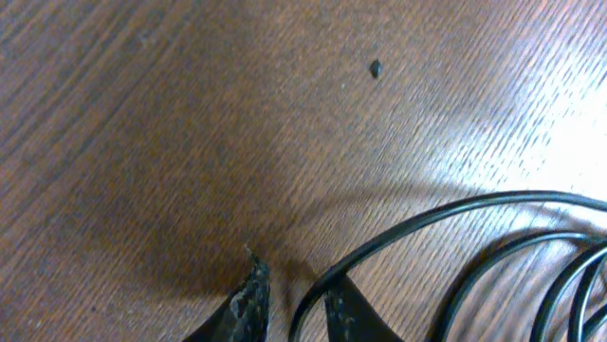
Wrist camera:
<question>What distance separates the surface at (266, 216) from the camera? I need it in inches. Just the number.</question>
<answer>3.9</answer>
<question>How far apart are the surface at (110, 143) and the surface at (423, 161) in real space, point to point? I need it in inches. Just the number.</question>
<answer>4.0</answer>
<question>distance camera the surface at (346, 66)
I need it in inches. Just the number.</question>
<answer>4.1</answer>
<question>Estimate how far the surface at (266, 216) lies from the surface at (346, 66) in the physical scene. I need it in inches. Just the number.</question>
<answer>2.2</answer>
